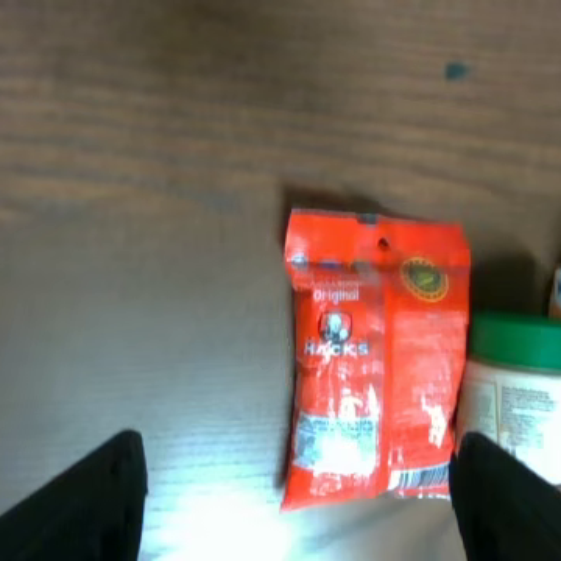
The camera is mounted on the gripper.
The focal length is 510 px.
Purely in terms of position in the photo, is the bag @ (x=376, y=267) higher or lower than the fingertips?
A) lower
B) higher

B

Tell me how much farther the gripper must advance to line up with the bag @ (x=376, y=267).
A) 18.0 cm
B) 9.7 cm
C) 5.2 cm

A

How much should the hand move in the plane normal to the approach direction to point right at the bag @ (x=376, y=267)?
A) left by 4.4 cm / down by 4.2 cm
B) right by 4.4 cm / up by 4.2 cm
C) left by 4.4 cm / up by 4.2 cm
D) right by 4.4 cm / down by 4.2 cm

D

